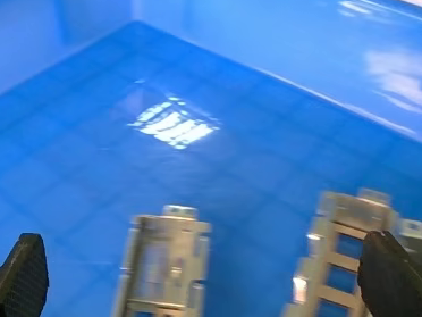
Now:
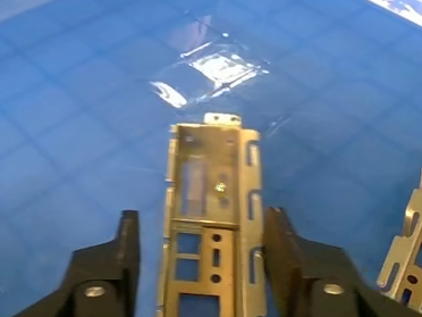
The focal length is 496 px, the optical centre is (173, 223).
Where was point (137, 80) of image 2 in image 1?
[65, 175]
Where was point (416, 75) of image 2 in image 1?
[311, 140]
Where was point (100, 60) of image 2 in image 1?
[30, 160]
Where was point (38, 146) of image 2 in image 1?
out of view
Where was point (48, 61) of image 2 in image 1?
out of view
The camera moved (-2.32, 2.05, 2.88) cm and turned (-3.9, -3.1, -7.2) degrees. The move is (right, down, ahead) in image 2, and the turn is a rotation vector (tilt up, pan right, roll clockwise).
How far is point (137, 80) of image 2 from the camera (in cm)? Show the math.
Same point in image 1: (65, 175)
Lens distortion: small
Without the rotation = (65, 175) rotated by (3.9, 3.1, 7.2) degrees = (101, 130)
Parallax in y = 130 - 80 = 50 px
Pixels from centre = 130 - 223 = -93 px
Depth = (focal length · move down - pixels from centre · move ahead) / parallax = (496 · 2.05 - (-93) · 2.88) / 50 = (1016.8 - (-267.84)) / 50 = 1284.64 / 50 = 25.7 cm
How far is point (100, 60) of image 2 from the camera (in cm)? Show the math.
Same point in image 1: (30, 160)
Lens distortion: small
Without the rotation = (30, 160) rotated by (3.9, 3.1, 7.2) degrees = (68, 111)
Parallax in y = 111 - 60 = 51 px
Pixels from centre = 111 - 223 = -112 px
Depth = (focal length · move down - pixels from centre · move ahead) / parallax = (496 · 2.05 - (-112) · 2.88) / 51 = (1016.8 - (-322.56)) / 51 = 1339.36 / 51 = 26.3 cm
